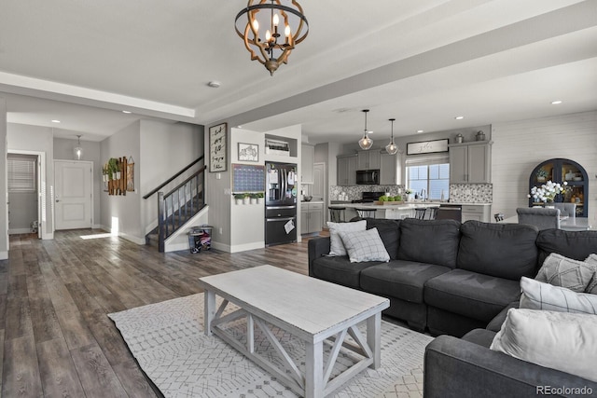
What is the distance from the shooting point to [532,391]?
101 cm

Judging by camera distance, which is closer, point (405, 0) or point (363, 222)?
point (405, 0)

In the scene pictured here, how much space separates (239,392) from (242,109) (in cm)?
443

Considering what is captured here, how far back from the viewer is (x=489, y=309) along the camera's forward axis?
7.20 ft

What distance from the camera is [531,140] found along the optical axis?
645 cm

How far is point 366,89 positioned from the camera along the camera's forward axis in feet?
11.9

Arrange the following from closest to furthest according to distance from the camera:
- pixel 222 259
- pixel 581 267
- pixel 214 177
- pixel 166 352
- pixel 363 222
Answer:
pixel 581 267 → pixel 166 352 → pixel 363 222 → pixel 222 259 → pixel 214 177

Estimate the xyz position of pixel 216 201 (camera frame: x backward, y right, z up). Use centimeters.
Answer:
(-645, -165, -6)

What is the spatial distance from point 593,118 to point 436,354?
6967 mm

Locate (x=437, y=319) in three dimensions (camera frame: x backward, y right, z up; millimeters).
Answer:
(-2555, 1113, -967)

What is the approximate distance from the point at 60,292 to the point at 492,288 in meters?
4.46

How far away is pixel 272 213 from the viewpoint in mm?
6746

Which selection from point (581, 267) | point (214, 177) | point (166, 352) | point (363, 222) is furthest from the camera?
point (214, 177)

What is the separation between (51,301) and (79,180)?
724cm

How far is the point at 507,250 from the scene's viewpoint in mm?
2654

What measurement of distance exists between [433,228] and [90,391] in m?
3.02

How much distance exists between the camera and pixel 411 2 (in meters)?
2.58

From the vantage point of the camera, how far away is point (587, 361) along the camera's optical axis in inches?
38.7

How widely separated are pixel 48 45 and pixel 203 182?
12.5 ft

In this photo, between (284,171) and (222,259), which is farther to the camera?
(284,171)

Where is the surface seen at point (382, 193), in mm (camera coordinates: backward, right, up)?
(-9023, 2395, 159)

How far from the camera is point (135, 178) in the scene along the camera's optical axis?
7121mm

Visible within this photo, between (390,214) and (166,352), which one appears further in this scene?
(390,214)
